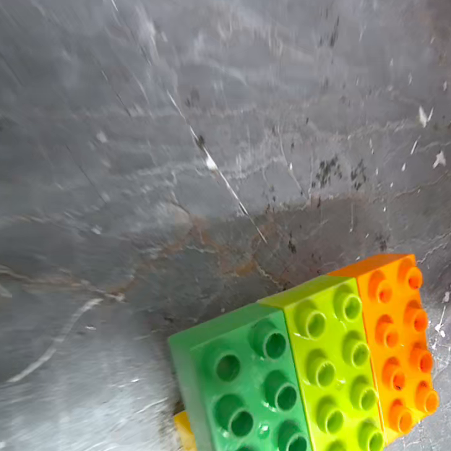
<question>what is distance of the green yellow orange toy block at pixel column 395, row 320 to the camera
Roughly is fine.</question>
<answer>Roughly 6 inches.</answer>
